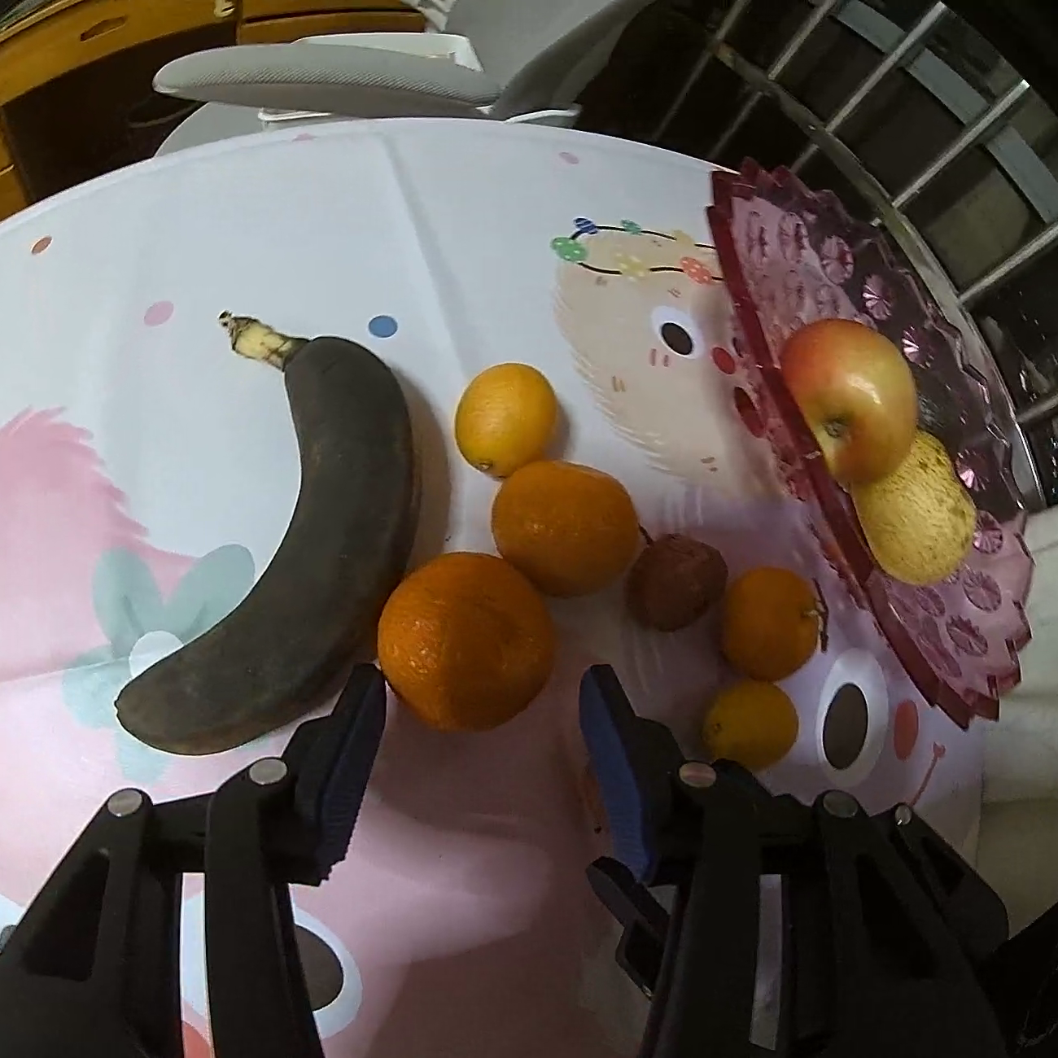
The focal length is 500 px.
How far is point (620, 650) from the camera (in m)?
0.16
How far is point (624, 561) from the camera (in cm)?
13.2
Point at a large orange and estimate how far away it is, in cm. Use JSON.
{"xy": [467, 640], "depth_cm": 10.9}
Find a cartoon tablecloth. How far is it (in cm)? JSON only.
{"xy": [315, 228], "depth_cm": 17.0}
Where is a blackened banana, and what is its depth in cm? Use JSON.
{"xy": [315, 536], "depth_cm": 11.8}
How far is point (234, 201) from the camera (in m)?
0.17
